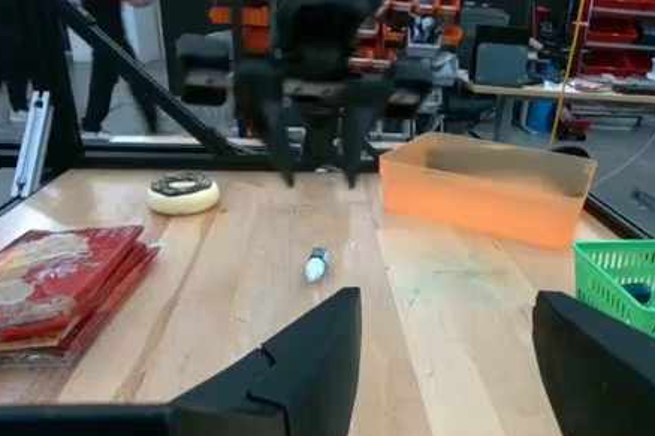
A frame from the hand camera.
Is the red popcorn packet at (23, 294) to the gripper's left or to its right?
Left
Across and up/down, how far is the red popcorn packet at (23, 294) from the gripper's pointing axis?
Left by 11.0 in, down by 4.4 in
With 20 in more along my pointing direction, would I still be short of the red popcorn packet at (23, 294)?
No
